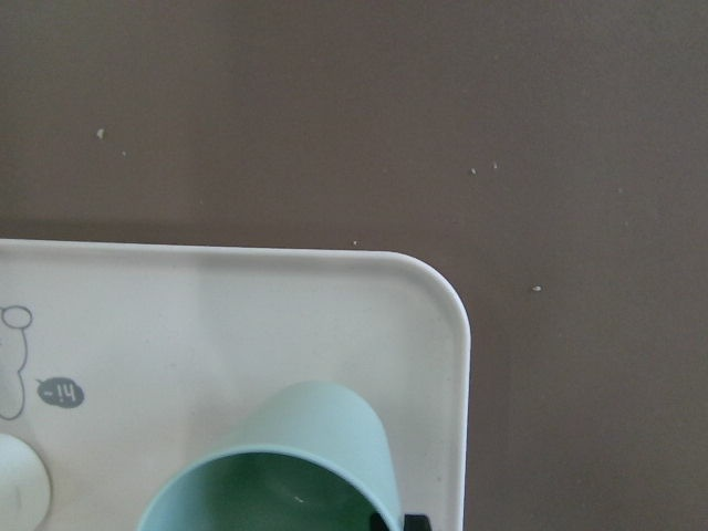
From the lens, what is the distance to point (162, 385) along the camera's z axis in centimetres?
24.6

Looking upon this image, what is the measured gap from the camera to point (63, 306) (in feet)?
0.834

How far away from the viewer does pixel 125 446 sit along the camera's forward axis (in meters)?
0.256

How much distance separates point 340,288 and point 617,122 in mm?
125

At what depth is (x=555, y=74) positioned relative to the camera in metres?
0.192

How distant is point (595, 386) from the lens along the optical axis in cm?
20.3

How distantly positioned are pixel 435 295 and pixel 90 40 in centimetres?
19.5

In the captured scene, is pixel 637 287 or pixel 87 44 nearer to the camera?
pixel 637 287

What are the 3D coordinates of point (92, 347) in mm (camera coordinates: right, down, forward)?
(-130, 42, 253)

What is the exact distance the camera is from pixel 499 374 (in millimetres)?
211

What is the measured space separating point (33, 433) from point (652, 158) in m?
0.317

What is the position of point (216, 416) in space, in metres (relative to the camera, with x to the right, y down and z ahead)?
(-0.066, 0.072, 0.242)

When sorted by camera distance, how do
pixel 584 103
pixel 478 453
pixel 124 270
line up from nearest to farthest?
pixel 584 103
pixel 478 453
pixel 124 270

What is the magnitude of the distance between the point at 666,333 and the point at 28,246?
0.289 metres

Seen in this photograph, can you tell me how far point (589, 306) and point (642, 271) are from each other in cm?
2.3

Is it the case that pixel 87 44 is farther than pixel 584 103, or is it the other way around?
pixel 87 44

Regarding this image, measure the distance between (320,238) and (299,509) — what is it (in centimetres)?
11.4

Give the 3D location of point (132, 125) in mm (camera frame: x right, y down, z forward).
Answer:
(-102, -63, 235)

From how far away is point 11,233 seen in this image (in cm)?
25.7

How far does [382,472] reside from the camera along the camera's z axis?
18.1 cm

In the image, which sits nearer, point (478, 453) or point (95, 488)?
point (478, 453)

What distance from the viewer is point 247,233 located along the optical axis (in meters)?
0.228

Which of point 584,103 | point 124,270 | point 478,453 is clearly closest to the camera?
point 584,103
